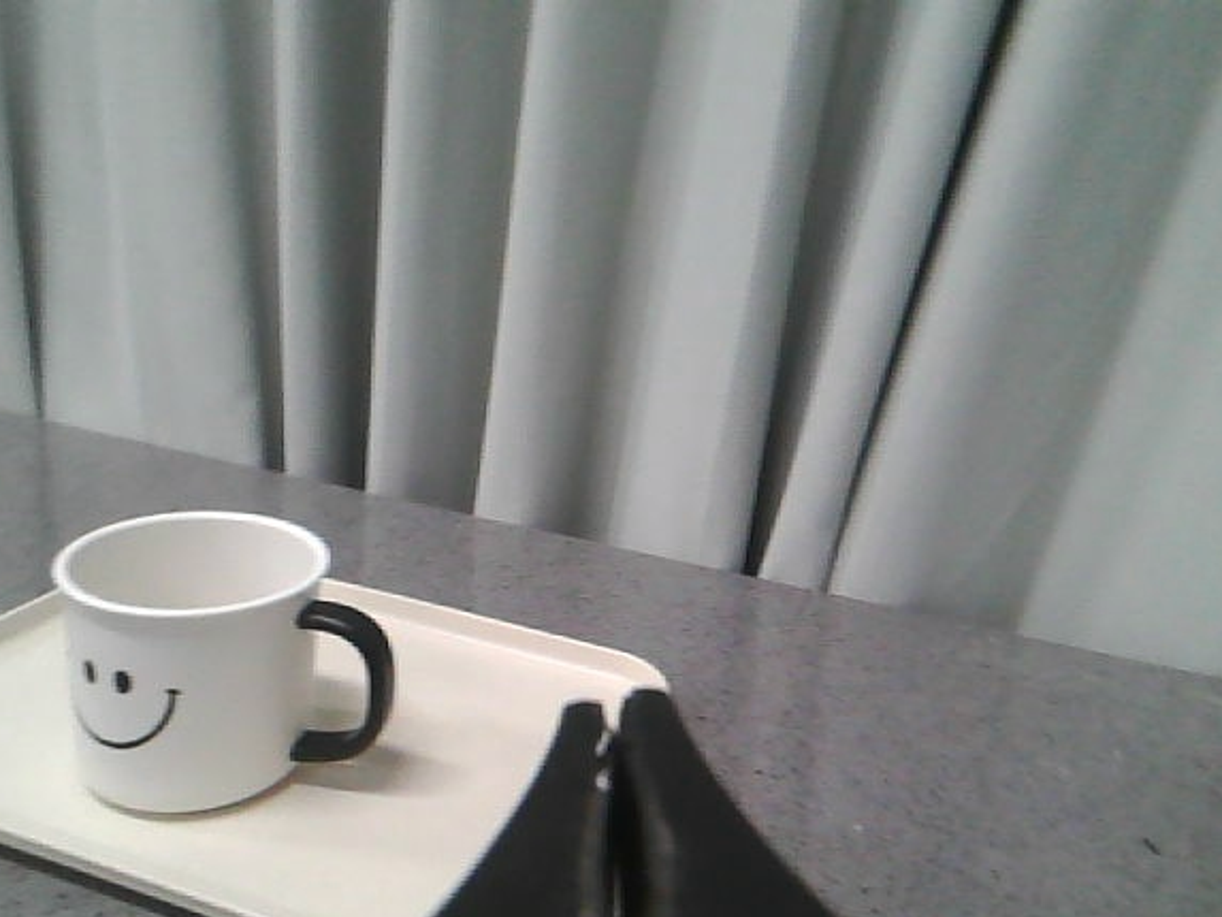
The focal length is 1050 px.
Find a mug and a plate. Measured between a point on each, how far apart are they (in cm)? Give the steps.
Mug: at (184, 664), depth ~ 36.0 cm
Plate: at (468, 811), depth ~ 41.1 cm
Offset across the image ~ 11.1 cm
Depth offset = 41.1 - 36.0 = 5.1 cm
Straight-line distance = sqrt(offset across the image**2 + depth offset**2) = sqrt(11.1**2 + 5.1**2) = 12.2 cm
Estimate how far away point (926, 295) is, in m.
0.588
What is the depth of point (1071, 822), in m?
0.454
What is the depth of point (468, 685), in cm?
49.7
